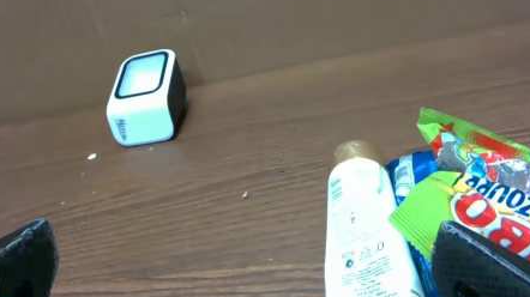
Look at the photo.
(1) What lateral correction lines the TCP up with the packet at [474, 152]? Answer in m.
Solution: Seen from the wrist camera, the packet at [474, 152] is offset from the fingertips by 0.159 m right.
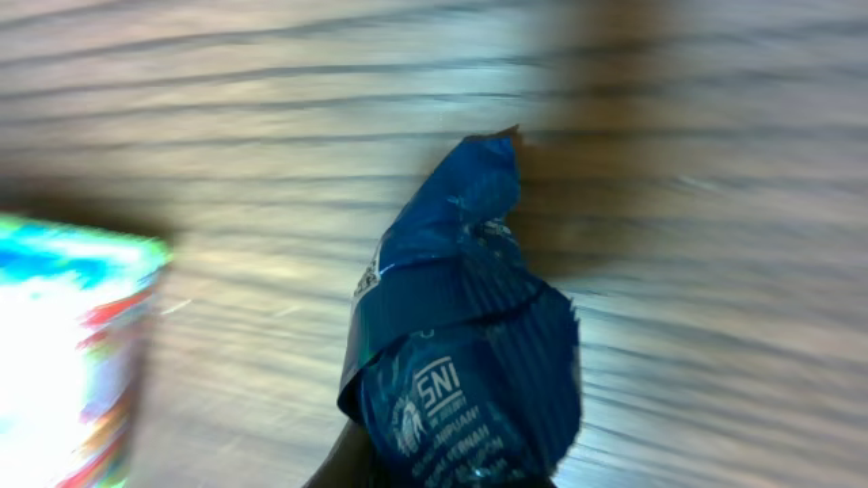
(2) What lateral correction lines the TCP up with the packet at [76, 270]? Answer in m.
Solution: Seen from the wrist camera, the packet at [76, 270] is offset from the fingertips by 0.090 m left.
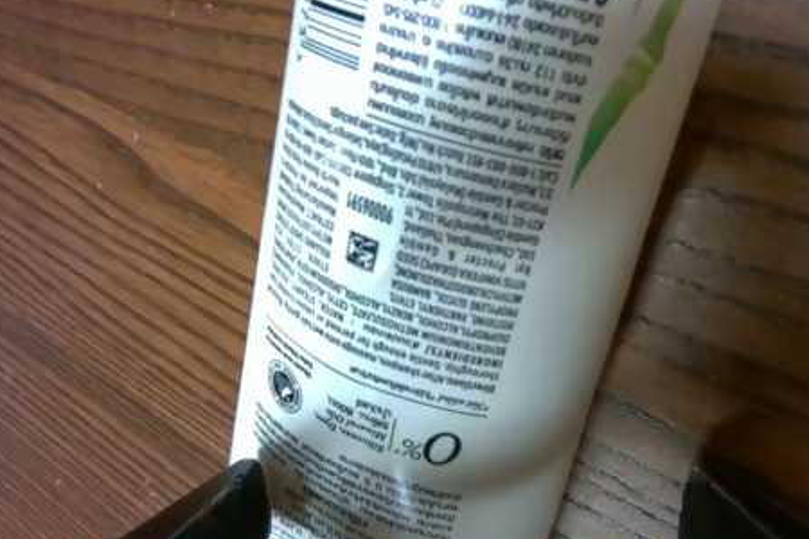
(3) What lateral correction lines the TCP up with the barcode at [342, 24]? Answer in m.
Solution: Seen from the wrist camera, the barcode at [342, 24] is offset from the fingertips by 0.014 m left.
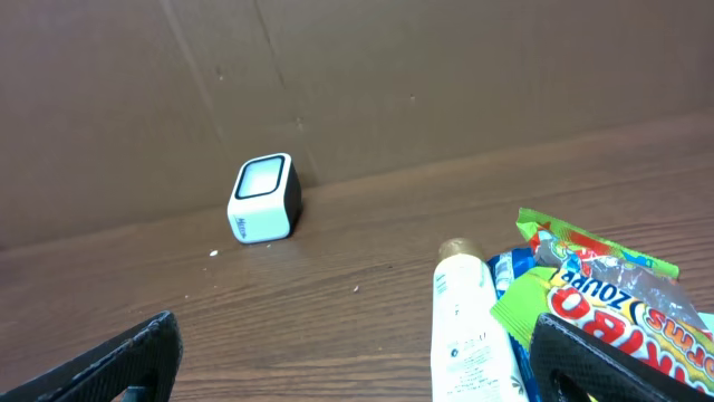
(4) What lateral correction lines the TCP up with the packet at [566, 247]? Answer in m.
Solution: Seen from the wrist camera, the packet at [566, 247] is offset from the fingertips by 0.158 m right.
